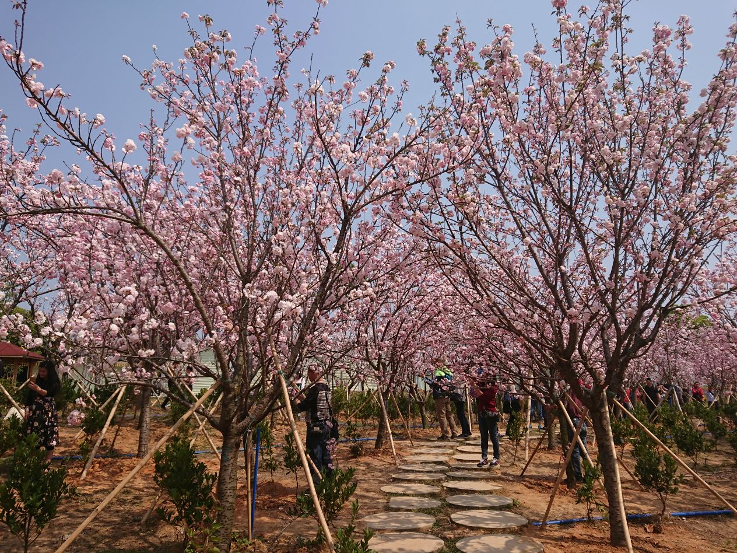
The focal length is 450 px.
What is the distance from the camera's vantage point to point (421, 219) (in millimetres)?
5879

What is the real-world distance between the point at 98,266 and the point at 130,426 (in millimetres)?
7574

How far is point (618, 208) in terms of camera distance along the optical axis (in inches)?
211

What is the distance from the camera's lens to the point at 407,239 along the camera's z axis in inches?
376

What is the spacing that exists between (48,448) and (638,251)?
961cm

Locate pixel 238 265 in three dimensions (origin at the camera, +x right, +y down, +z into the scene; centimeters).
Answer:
(-153, -13, 529)

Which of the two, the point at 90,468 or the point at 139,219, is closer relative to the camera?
the point at 139,219

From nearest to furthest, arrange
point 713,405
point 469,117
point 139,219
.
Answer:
point 139,219
point 469,117
point 713,405

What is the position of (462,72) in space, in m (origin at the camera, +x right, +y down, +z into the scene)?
(1.23, -2.67, 5.88)

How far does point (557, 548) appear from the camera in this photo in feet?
16.9

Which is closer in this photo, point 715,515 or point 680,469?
point 715,515

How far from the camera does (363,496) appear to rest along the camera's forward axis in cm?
729

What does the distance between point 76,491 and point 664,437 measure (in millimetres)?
13147

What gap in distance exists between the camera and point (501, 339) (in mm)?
8938

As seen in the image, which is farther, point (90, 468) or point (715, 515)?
point (90, 468)

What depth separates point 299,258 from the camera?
738cm

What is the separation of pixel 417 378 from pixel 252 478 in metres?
14.9

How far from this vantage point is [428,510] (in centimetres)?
652

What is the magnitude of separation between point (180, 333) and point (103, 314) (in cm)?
136

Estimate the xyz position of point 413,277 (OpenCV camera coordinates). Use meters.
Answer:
(1.03, 0.03, 10.27)

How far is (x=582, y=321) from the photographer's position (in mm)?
5969

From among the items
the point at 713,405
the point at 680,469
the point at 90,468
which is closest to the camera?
the point at 90,468

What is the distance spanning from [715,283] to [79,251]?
30.9 ft
